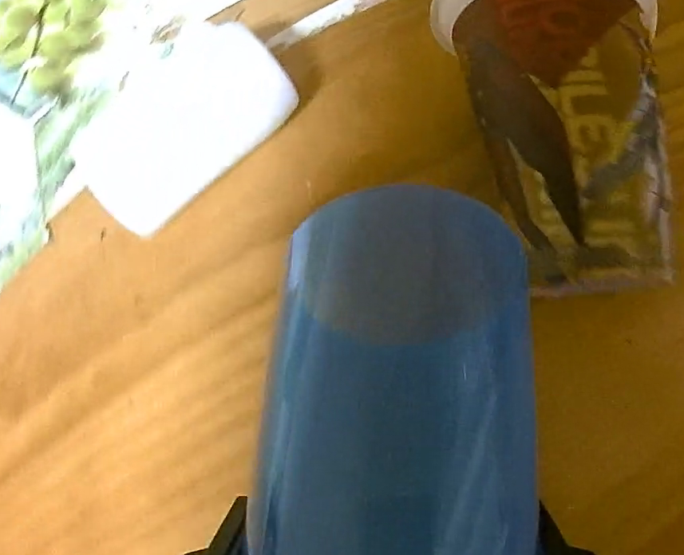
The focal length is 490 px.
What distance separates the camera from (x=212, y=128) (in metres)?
0.182

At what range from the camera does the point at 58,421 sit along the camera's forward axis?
0.207 metres

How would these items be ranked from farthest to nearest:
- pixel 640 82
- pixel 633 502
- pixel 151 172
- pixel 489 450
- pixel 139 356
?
pixel 139 356 → pixel 151 172 → pixel 633 502 → pixel 640 82 → pixel 489 450

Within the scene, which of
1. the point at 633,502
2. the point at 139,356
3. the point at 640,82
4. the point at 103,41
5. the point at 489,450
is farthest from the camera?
the point at 103,41

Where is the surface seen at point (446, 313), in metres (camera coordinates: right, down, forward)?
(0.019, 0.007, 0.090)

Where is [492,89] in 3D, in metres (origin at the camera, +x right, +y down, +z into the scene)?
(0.042, -0.057, 0.133)

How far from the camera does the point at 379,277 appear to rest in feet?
0.314

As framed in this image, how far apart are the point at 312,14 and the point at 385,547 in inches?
9.87

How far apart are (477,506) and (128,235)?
20.4 cm

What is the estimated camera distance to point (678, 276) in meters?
0.164

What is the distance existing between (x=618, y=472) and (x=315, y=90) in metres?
0.209

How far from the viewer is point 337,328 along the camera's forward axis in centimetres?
9.3

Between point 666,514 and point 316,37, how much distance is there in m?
0.268

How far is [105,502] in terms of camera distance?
190mm

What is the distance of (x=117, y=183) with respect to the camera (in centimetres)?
18.5

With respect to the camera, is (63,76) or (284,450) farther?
(63,76)

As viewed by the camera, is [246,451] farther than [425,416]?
Yes

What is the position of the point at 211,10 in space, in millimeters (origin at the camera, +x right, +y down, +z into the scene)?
(-77, -160, 251)

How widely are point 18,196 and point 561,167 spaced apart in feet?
0.952

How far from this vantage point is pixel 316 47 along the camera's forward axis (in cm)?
23.0

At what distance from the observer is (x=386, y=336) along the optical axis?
0.088m

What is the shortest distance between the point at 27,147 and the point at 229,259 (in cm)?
18.0

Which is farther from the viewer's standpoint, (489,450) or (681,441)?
(681,441)
